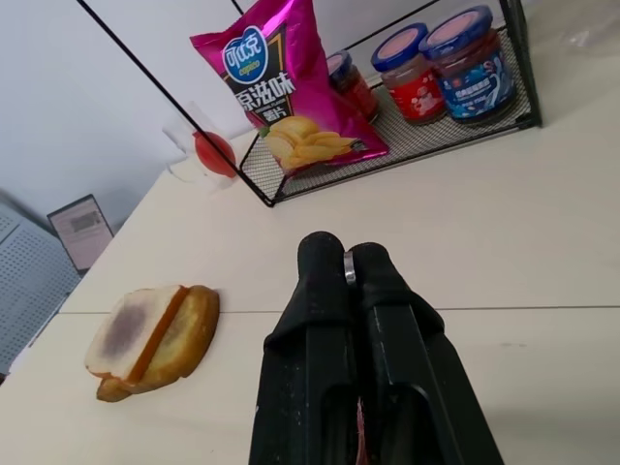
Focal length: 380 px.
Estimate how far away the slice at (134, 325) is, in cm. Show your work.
Real size ~ 9.8 cm
Edges: (107, 377), (154, 289)
Size in the image = sqrt((154 - 107)**2 + (377 - 289)**2) = 100 px
Depth = focal length * real size / size in the image = 380 * 9.8 / 100 = 37.2 cm
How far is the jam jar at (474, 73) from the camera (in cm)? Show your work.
Real size ~ 9.0 cm
Edges: (450, 19), (495, 118)
Size in the image = sqrt((495 - 450)**2 + (118 - 19)**2) = 109 px
Depth = focal length * real size / size in the image = 380 * 9.0 / 109 = 31.4 cm
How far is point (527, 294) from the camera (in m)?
0.218
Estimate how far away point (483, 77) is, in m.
0.300
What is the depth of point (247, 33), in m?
0.340
